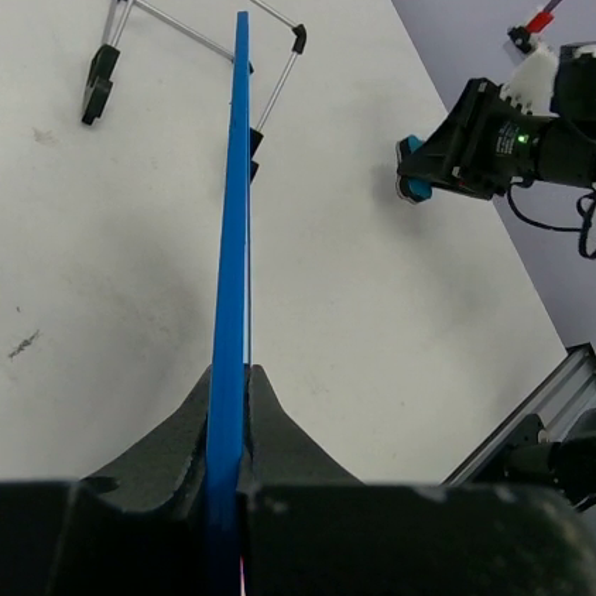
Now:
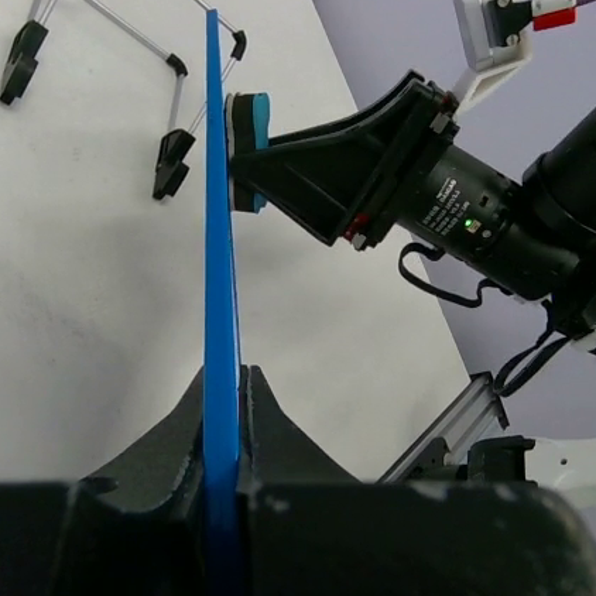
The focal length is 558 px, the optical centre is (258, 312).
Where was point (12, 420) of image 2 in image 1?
[111, 411]
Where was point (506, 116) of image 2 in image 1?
hidden
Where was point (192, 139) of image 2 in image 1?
[260, 135]
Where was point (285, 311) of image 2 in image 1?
[363, 295]
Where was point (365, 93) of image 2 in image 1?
[439, 63]
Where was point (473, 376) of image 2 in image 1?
[570, 349]
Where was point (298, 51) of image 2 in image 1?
[365, 30]
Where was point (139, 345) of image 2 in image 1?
hidden
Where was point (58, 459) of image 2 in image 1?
hidden
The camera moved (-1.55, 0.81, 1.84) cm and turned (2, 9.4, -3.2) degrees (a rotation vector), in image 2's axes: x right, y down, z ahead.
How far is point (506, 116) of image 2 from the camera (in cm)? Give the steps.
Same point in image 1: hidden, so can't triangulate
Depth by eye ≈ 78.6 cm
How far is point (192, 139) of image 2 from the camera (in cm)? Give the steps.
Same point in image 1: (260, 135)
Lens distortion: small
Corrected for the turn = (260, 135) rotated by (-2, -9.4, 3.2) degrees = (178, 152)
Parallax in x = 178 - 192 = -14 px
Pixels from centre = 178 - 258 = -80 px
Depth = (focal length × move right - pixels from centre × move ahead) / parallax = (558 × (-1.55) - (-80) × 1.84) / (-14) = (-864.9 - (-147.2)) / (-14) = -717.7 / (-14) = 51.3 cm
